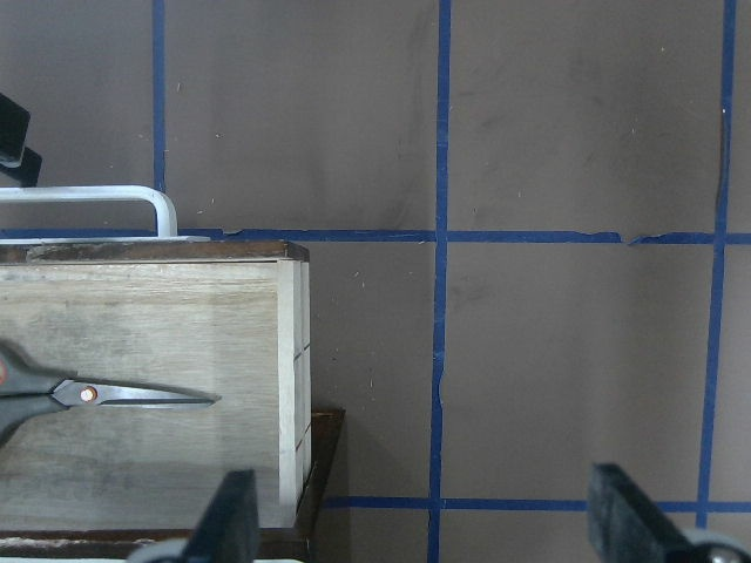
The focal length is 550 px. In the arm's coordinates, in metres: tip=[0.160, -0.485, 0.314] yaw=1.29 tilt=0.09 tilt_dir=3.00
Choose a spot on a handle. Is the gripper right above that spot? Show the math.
Handle: at (17, 409)
Spot straight below the gripper: (400, 344)
Offset right in the picture ≈ -0.235 m
Offset up in the picture ≈ -0.016 m
Picture right, in the arm's axes = (cos(yaw), sin(yaw)) = (cos(1.29), sin(1.29)) = (0.277, 0.961)
Picture up, in the arm's axes = (-sin(yaw), cos(yaw)) = (-0.961, 0.277)
Move = offset right × picture right + offset up × picture up = -0.235 × (0.277, 0.961) + (-0.016) × (-0.961, 0.277) = (-0.050, -0.230) m
Goal = tip + move = (0.160, -0.485) + (-0.050, -0.230) = (0.110, -0.715) m
Length of the move = √((-0.050)² + (-0.230)²) = 0.235 m
Lined up (within 0.02 m)? 0.235 ≥ 0.02, so no
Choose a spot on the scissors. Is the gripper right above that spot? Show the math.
Scissors: at (32, 389)
Spot straight below the gripper: (400, 344)
Offset right in the picture ≈ -0.231 m
Offset up in the picture ≈ -0.005 m
Picture right, in the arm's axes = (cos(yaw), sin(yaw)) = (cos(1.29), sin(1.29)) = (0.277, 0.961)
Picture up, in the arm's axes = (-sin(yaw), cos(yaw)) = (-0.961, 0.277)
Move = offset right × picture right + offset up × picture up = -0.231 × (0.277, 0.961) + (-0.005) × (-0.961, 0.277) = (-0.059, -0.223) m
Goal = tip + move = (0.160, -0.485) + (-0.059, -0.223) = (0.101, -0.708) m
Length of the move = √((-0.059)² + (-0.223)²) = 0.231 m
Lined up (within 0.02 m)? 0.231 ≥ 0.02, so no
